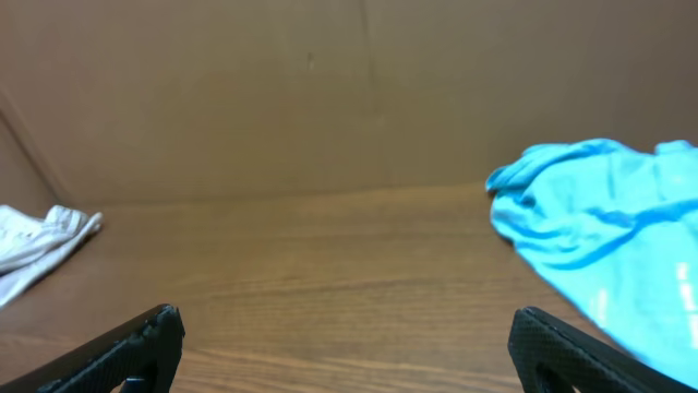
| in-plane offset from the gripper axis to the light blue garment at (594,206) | 28.0 cm right, then 10.6 cm down |
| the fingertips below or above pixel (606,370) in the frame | above |
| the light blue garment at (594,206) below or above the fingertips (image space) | above |
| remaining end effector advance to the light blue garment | 28.6 cm |
